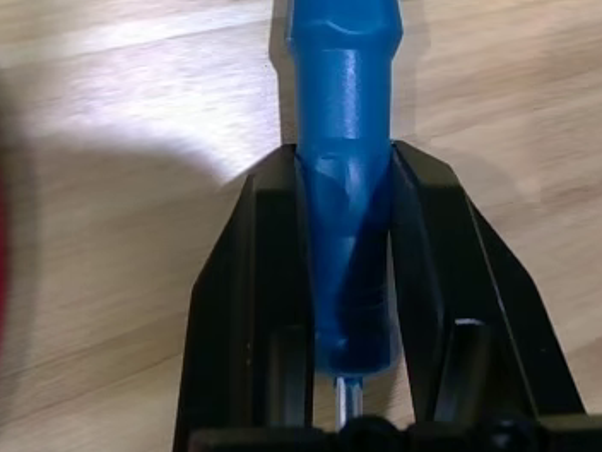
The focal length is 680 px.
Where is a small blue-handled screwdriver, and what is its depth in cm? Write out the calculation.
Location: (346, 62)
Opposite edges: (298, 126), (389, 126)
Apparent size = 389 − 298 = 91 px
Actual size ≈ 1.6 cm
Depth = focal length × actual size / apparent size = 680 × 1.6 / 91 = 12.0 cm
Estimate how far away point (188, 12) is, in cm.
13.9
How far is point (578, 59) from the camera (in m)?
0.163
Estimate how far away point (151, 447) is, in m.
0.133
